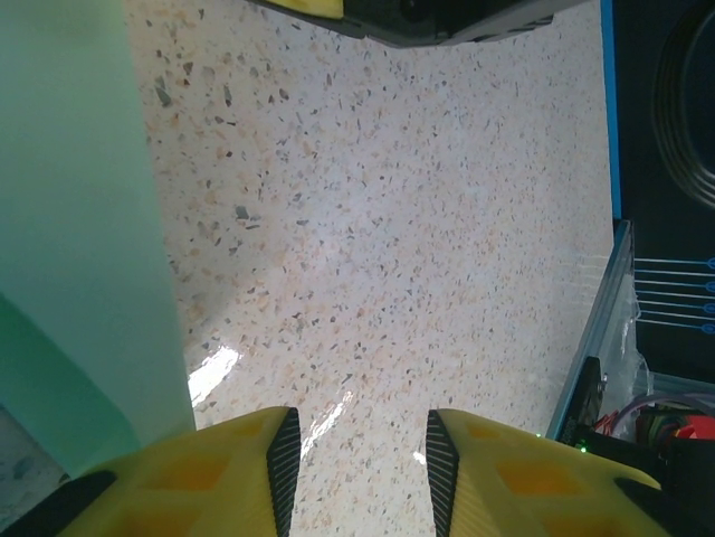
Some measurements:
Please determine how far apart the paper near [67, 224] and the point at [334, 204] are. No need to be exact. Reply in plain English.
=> The direct distance between the paper near [67, 224] and the point at [334, 204] works out to 7 centimetres.
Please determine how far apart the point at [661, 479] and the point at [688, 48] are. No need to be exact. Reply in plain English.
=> The direct distance between the point at [661, 479] and the point at [688, 48] works out to 39 centimetres.
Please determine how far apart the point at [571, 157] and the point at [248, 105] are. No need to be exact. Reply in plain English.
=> The direct distance between the point at [571, 157] and the point at [248, 105] works out to 30 centimetres.
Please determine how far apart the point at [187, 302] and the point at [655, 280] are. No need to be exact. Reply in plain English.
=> The direct distance between the point at [187, 302] and the point at [655, 280] works out to 64 centimetres.
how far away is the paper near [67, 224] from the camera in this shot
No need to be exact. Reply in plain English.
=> Relative to the camera, the paper near [67, 224] sits at a depth of 8 centimetres.
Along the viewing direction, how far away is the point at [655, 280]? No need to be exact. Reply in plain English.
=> The point at [655, 280] is at a depth of 57 centimetres.
